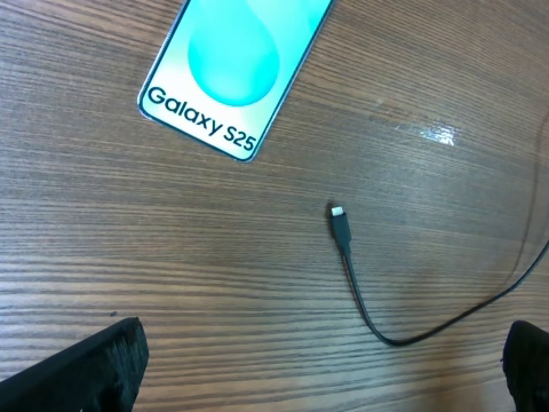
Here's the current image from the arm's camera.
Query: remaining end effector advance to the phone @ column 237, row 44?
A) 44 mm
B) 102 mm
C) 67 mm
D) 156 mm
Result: D
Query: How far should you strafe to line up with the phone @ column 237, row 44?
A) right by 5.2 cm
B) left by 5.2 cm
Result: B
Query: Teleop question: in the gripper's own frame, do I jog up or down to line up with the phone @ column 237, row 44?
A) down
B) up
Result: B
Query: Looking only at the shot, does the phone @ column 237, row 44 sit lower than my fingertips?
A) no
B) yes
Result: A
